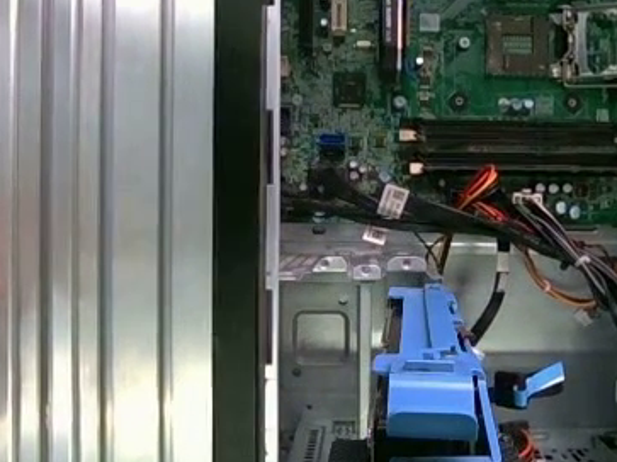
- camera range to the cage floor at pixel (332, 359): 453 mm
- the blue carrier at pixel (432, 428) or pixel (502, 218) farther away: Pixel (502, 218)
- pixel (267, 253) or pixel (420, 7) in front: Pixel (267, 253)
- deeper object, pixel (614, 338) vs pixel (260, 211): Pixel (614, 338)
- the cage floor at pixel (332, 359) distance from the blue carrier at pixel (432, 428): 334 mm
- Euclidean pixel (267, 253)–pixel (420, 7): 224 mm
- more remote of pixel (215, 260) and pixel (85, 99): Pixel (85, 99)
